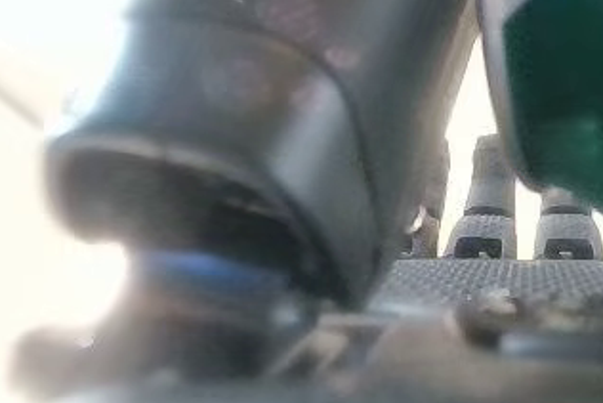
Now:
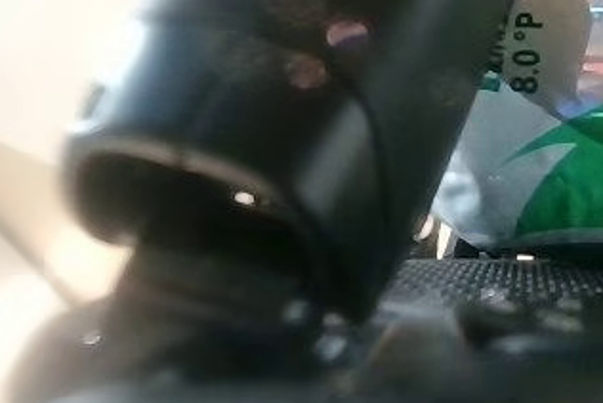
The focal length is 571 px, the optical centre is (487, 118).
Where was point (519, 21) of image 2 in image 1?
moved
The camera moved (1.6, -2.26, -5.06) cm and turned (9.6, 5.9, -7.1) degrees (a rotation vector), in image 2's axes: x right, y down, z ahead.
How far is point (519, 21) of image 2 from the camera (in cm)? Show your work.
Same point in image 1: it moved, so can't triangulate
Estimated depth ≈ 7.9 cm
